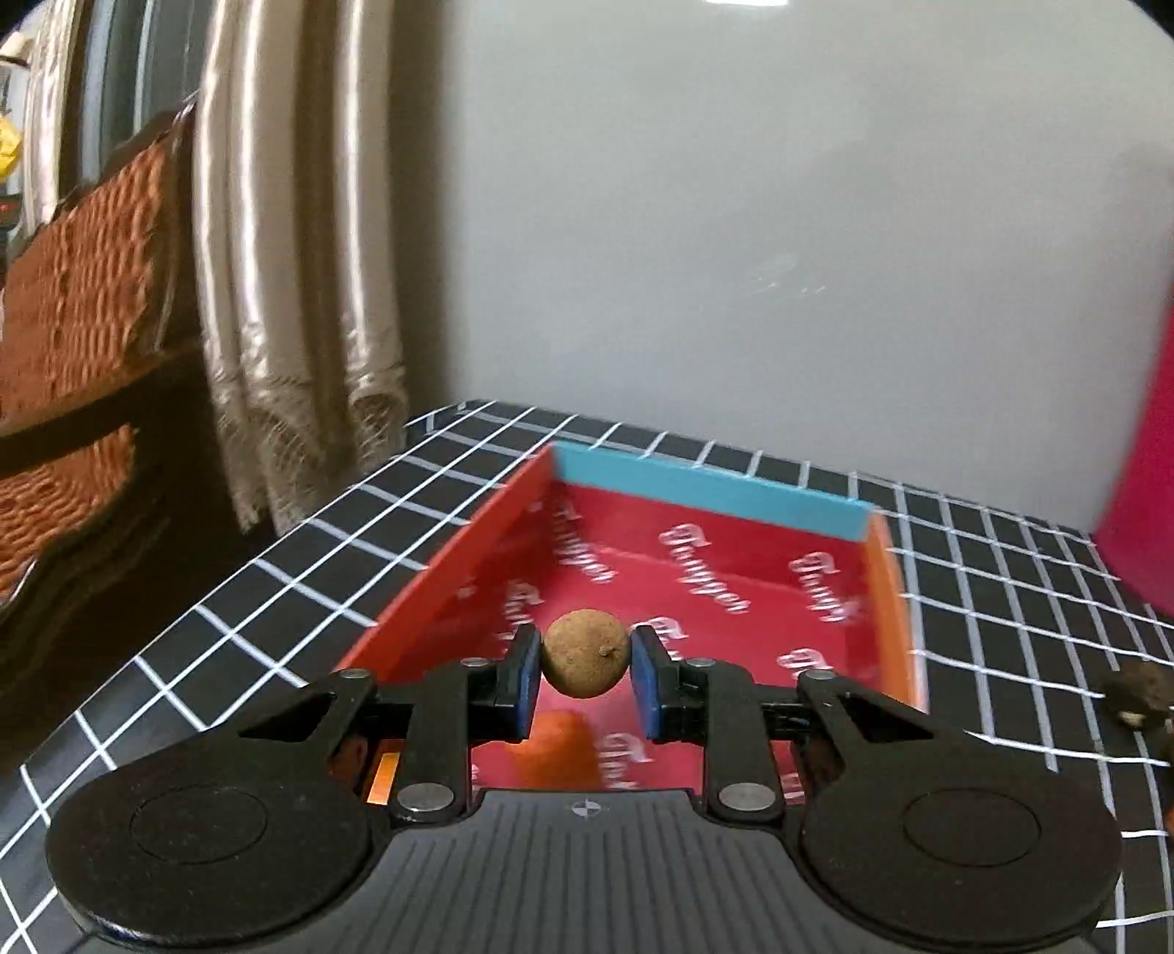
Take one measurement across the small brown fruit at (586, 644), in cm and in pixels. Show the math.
Physical span: about 2.2 cm
Edges: (586, 609), (586, 698)
Apparent span = 698 - 609 = 89 px
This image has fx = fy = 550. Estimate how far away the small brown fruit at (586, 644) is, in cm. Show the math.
Distance = focal length * physical span / apparent span = 550 * 2.2 / 89 = 13.6 cm
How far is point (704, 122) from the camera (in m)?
0.352
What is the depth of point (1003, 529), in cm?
33.4
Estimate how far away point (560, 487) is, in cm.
28.9
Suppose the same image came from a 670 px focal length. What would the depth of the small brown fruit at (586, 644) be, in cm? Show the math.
Distance = focal length * physical span / apparent span = 670 * 2.2 / 89 = 16.6 cm
